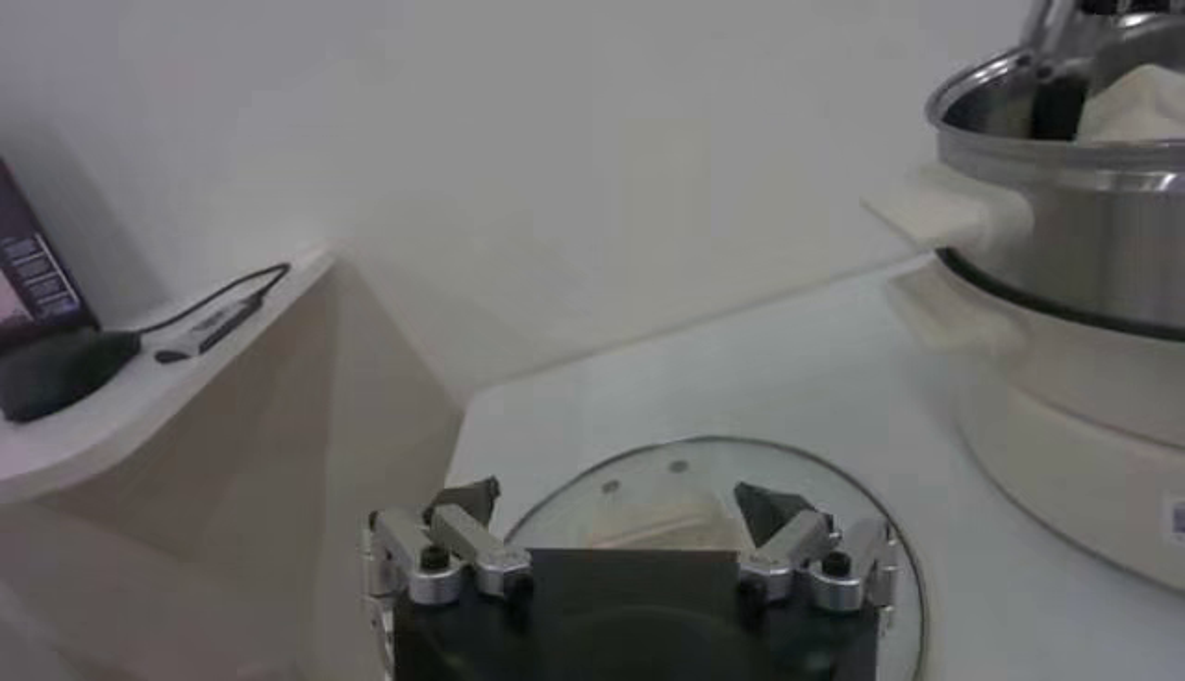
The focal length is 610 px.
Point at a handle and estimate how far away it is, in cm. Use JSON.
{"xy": [945, 210], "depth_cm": 27.2}
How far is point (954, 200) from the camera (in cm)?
27.3
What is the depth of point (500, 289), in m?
0.66
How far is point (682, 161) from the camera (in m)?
0.59
